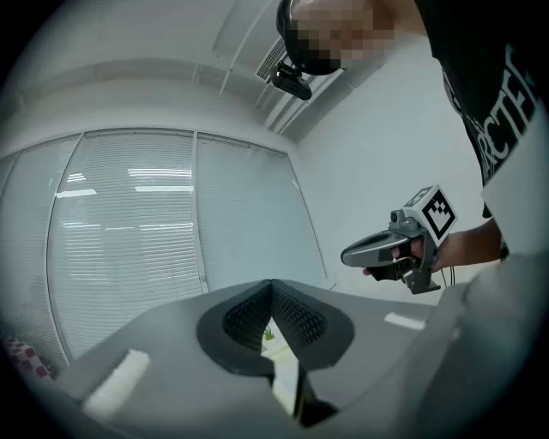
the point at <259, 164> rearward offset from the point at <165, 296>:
63.7cm.
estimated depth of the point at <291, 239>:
109.2cm.
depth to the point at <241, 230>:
86.5cm.
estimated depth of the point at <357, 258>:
16.7cm.
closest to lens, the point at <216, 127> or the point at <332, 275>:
The point at <216, 127>.
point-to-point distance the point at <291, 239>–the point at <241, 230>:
44.4cm.
